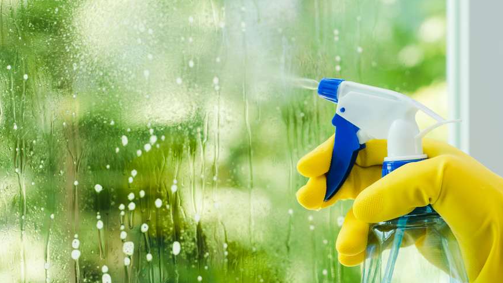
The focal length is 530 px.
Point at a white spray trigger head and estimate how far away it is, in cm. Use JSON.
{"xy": [385, 117], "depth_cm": 33.7}
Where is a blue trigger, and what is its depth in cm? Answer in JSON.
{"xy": [342, 154], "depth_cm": 35.9}
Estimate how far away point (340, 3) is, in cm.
45.5
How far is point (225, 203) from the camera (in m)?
0.448
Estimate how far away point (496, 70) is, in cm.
43.9
